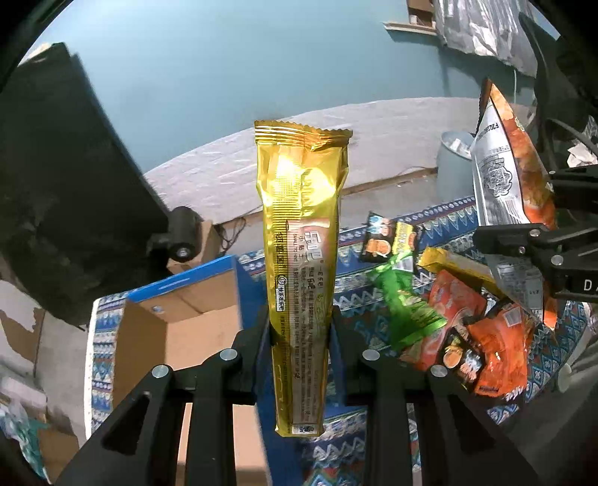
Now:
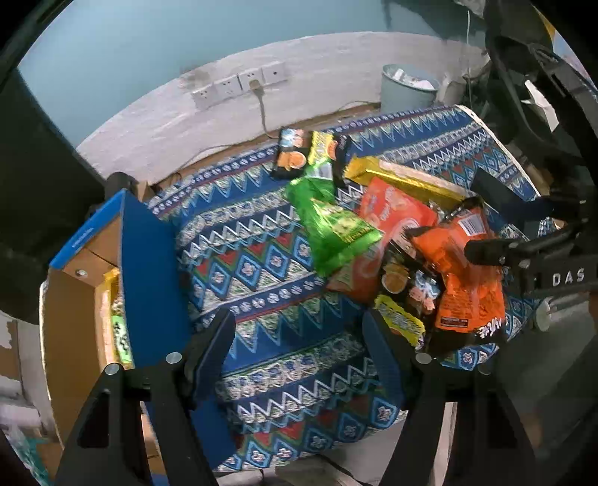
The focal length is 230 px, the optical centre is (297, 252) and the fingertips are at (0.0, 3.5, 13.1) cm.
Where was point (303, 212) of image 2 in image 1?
[390, 300]
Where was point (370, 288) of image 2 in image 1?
[431, 362]
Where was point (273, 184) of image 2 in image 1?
[360, 265]
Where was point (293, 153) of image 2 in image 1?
[380, 241]
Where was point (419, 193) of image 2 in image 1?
[474, 282]
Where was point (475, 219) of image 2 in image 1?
[515, 311]
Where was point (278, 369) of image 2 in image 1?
[354, 419]
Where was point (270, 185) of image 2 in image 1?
[357, 265]
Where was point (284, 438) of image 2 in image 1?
[350, 472]
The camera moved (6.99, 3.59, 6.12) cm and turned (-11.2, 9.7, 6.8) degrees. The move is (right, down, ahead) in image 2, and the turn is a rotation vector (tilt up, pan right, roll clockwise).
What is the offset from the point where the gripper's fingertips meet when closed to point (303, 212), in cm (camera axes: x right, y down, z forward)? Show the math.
Same point in image 1: (390, 300)
Lens distortion: too large to triangulate
Estimated depth ~ 24.1 cm
Right of the camera = (x - centre x) * depth / focal length = (303 - 297) * 24.1 / 230 = 0.6 cm
Down from the camera = (y - centre y) * depth / focal length = (212 - 252) * 24.1 / 230 = -4.2 cm
Offset = (right, down, depth) - fingertips = (0.6, -4.2, 24.1) - (0.0, 3.5, 13.1) = (0.6, -7.7, 11.0) cm
Would closing now pinch that exact spot? no
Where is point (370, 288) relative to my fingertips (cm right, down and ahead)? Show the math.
Same point in image 1: (431, 362)
Lens distortion: too large to triangulate
Estimated depth ~ 23.0 cm
Right of the camera ~ 7.7 cm
Down from the camera ~ 3.8 cm
Offset = (right, down, depth) - fingertips = (7.7, 3.8, 23.0) - (0.0, 3.5, 13.1) = (7.7, 0.3, 9.9) cm
Would closing now pinch that exact spot? no
